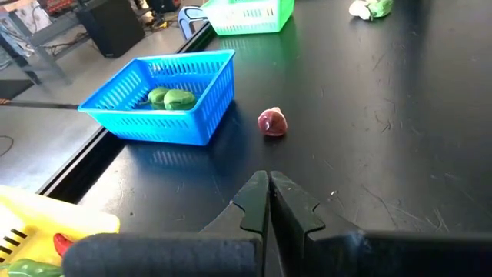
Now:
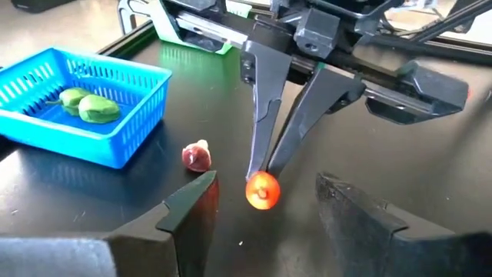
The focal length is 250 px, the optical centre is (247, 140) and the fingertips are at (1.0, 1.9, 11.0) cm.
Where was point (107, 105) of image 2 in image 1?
[185, 95]
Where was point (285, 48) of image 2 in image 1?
out of view
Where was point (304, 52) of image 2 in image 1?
out of view
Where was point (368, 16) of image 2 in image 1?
out of view
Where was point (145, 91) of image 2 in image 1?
[214, 74]
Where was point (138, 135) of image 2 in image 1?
[215, 112]
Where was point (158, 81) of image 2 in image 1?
[224, 62]
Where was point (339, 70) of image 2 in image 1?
out of view
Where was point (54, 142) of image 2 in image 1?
[150, 130]
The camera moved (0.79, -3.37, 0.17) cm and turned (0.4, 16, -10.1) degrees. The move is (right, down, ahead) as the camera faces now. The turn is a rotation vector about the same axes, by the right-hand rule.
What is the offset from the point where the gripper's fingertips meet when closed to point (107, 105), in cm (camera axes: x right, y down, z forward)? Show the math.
Match in image 1: (185, 95)
Lens distortion: small
With the camera's turn undone = (185, 95) rotated by (-0.4, -16, 10.1) degrees = (114, 74)
Parallax in y = 74 - 105 = -31 px
Pixels from centre = 74 - 140 = -66 px
Depth = (focal length · move down - pixels from centre · move ahead) / parallax = (250 · (-3.37) - (-66) · 0.17) / (-31) = (-842.5 - (-11.22)) / (-31) = -831.28 / (-31) = 26.8 cm
Right of the camera ≈ -15.2 cm
Down from the camera ≈ -3.8 cm
Offset = (right, down, depth) - fingertips = (-15.2, -3.8, 26.8) - (1.0, 1.9, 11.0) = (-16.2, -5.7, 15.8) cm
Would closing now pinch that exact spot? no
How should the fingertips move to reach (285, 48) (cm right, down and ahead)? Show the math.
Match in image 1: out of view, so can't triangulate
Depth by eye ≈ 14.2 cm
Right of the camera = (x - centre x) · depth / focal length = (285 - 247) · 14.2 / 250 = 2.2 cm
Down from the camera = (y - centre y) · depth / focal length = (48 - 140) · 14.2 / 250 = -5.2 cm
Offset = (right, down, depth) - fingertips = (2.2, -5.2, 14.2) - (1.0, 1.9, 11.0) = (1.2, -7.1, 3.2) cm
Would closing now pinch that exact spot? no
